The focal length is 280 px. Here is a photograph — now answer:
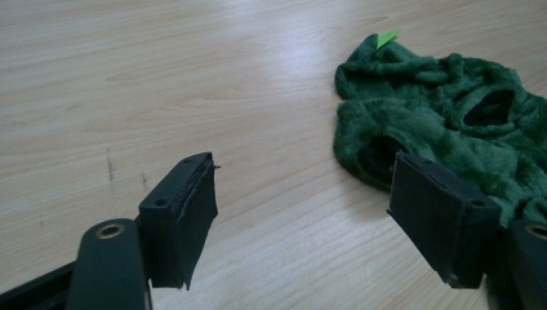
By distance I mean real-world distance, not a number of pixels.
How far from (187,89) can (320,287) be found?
192mm

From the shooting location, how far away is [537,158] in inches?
8.06

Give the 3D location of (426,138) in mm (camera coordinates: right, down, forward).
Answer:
(113, -12, 207)

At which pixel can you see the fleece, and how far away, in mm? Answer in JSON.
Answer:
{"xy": [450, 110], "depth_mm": 227}

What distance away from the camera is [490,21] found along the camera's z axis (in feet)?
1.185

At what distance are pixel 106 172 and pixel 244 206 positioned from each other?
0.102 meters

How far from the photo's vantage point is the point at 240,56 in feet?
0.929

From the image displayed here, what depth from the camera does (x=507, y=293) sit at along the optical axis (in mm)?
60

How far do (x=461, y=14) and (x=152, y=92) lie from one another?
0.395 meters

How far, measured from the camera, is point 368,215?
193 millimetres

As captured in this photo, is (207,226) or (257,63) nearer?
(207,226)

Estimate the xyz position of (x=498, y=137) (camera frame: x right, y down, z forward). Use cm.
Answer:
(17.3, -1.4, 21.3)

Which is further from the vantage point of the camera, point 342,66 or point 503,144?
point 342,66

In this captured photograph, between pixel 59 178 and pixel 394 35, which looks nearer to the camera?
pixel 59 178

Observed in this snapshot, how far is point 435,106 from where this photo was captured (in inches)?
9.31

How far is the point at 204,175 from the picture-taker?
0.088 metres

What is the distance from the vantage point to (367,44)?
26.8 centimetres

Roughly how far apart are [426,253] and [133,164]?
192 mm
